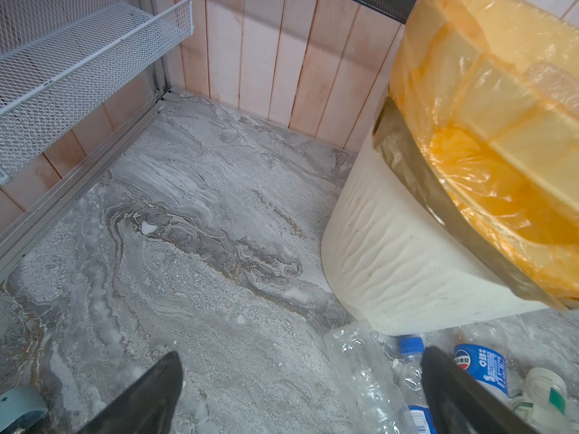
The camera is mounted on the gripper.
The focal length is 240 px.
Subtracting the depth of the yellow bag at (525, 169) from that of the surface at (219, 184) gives 0.304 meters.
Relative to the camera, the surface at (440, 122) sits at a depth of 0.139 meters.
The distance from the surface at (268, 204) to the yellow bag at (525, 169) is 0.338 meters.
